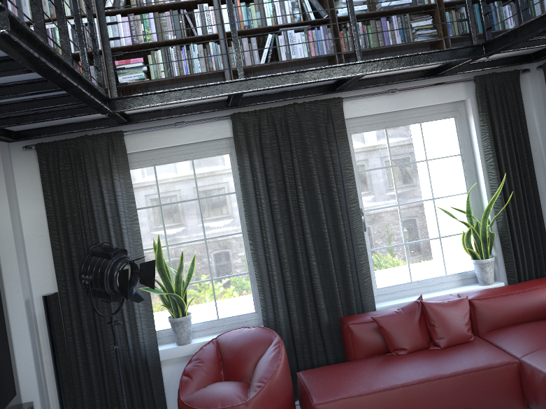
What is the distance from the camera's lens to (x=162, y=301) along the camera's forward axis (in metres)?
5.11

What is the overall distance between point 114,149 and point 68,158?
363 millimetres

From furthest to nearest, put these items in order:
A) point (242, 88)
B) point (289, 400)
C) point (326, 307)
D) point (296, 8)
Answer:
point (326, 307), point (296, 8), point (289, 400), point (242, 88)

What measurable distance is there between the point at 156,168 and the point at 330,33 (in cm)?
181

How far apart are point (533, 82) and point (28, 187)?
14.2 ft

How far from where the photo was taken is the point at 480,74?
17.4ft

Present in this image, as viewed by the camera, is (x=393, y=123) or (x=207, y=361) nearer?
(x=207, y=361)

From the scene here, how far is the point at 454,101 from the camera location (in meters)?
5.36

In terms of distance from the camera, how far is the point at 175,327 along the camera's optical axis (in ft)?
16.5

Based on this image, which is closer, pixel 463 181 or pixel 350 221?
pixel 350 221

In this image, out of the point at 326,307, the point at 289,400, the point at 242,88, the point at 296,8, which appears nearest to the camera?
the point at 242,88

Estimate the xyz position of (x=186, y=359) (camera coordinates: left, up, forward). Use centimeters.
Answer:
(70, -124, 511)

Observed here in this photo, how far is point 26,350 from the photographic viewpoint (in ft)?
15.5

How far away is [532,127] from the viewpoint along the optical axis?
17.6 feet

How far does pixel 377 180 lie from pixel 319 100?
89 cm

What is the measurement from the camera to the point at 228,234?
525cm

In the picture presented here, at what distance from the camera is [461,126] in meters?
5.41

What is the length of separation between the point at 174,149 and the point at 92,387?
77.7 inches

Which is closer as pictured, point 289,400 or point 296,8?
point 289,400

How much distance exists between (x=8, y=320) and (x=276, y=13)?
3.09 m

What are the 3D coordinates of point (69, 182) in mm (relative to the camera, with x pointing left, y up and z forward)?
(1597, 174, 4862)

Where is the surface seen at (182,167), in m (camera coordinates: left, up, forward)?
(0.76, 0.31, 5.19)

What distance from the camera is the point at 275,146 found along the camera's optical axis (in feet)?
16.5
